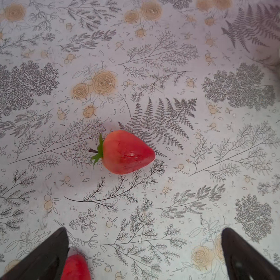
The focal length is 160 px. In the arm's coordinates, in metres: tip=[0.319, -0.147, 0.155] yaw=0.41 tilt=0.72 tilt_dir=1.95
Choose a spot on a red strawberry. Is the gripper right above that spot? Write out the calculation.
Red strawberry: pixel (126, 152)
Going straight down, the gripper lands at: (142, 208)
Error right in the picture: about -0.022 m
Error up in the picture: about 0.068 m
Picture right, in the arm's axes = (cos(yaw), sin(yaw)) = (cos(0.41), sin(0.41)) = (0.917, 0.399)
Picture up, in the arm's axes = (-sin(yaw), cos(yaw)) = (-0.399, 0.917)
Move = error right * picture right + error up * picture up = -0.022 * (0.917, 0.399) + 0.068 * (-0.399, 0.917) = (-0.047, 0.054) m
New position = tip + move = (0.319, -0.147) + (-0.047, 0.054) = (0.272, -0.093) m
Distance to move = sqrt((-0.047)^2 + 0.054^2) = 0.072 m
Lined up (within 0.02 m)? 0.072 >= 0.02, so no
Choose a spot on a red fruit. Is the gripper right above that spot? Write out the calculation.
Red fruit: pixel (75, 266)
Going straight down, the gripper lands at: (142, 208)
Error right in the picture: about -0.085 m
Error up in the picture: about -0.062 m
Picture right, in the arm's axes = (cos(yaw), sin(yaw)) = (cos(0.41), sin(0.41)) = (0.917, 0.399)
Picture up, in the arm's axes = (-sin(yaw), cos(yaw)) = (-0.399, 0.917)
Move = error right * picture right + error up * picture up = -0.085 * (0.917, 0.399) + (-0.062) * (-0.399, 0.917) = (-0.053, -0.091) m
New position = tip + move = (0.319, -0.147) + (-0.053, -0.091) = (0.266, -0.238) m
Distance to move = sqrt((-0.053)^2 + (-0.091)^2) = 0.105 m
Lined up (within 0.02 m)? 0.105 >= 0.02, so no
